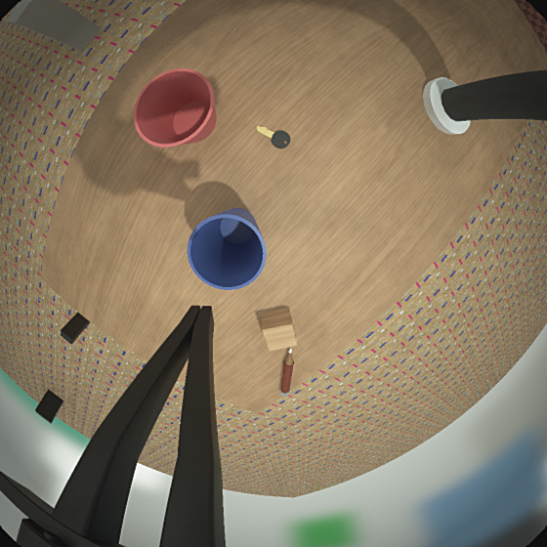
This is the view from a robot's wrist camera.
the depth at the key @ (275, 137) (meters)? 0.238
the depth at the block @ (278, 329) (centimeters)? 30.5
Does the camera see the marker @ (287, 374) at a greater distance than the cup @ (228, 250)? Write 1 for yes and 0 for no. 1
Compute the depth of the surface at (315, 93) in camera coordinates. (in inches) 8.6
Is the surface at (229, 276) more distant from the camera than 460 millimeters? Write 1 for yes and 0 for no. 0
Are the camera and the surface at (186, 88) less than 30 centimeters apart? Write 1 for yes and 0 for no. 1
